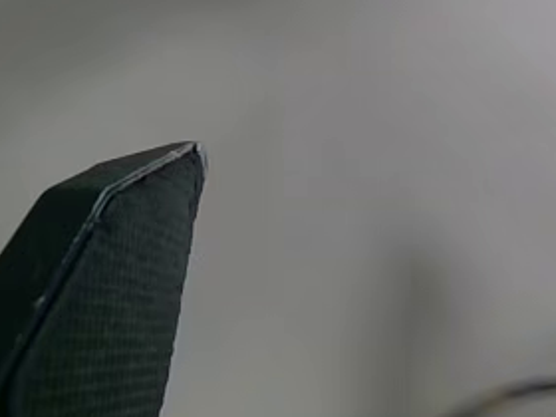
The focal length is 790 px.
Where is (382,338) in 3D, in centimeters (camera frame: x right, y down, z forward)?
(2.3, 2.8, 17.2)

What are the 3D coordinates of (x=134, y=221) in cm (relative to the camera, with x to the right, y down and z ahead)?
(-1.4, 0.1, 8.1)

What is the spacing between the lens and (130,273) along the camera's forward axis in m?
0.080

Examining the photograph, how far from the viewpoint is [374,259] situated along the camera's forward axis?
0.185m

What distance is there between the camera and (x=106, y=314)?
0.075 m

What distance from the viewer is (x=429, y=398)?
161 mm

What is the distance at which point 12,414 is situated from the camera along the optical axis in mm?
61

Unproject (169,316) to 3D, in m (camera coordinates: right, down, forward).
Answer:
(-0.012, 0.012, 0.092)

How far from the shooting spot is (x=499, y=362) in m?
0.162

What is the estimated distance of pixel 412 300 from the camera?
0.176 meters

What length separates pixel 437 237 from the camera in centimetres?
18.5

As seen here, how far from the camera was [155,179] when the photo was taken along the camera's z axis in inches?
3.40

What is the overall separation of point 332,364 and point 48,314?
0.367ft
